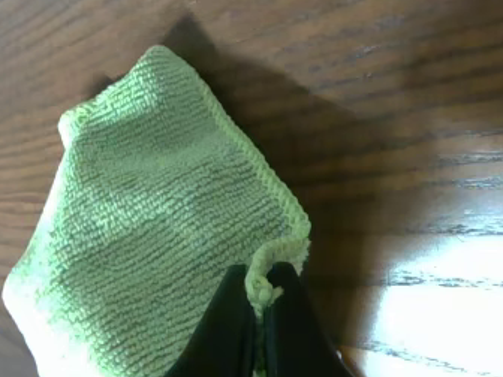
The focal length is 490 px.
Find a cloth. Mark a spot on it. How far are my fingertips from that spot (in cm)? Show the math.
Where the fingertips would meet: at (255, 300), depth ≈ 9.5 cm
Cloth: at (172, 207), depth ≈ 13.5 cm
Forward = object depth - fingertip depth = 13.5 - 9.5 = 4.0 cm
Right of the fingertips ≈ -2.3 cm
Down from the fingertips ≈ -1.1 cm
Straight-line distance = √(forward² + right² + down²) = √(4.0² + (-2.3)² + (-1.1)²) = 4.7 cm
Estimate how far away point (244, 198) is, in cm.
13.6
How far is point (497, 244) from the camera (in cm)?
11.5
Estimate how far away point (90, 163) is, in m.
0.15
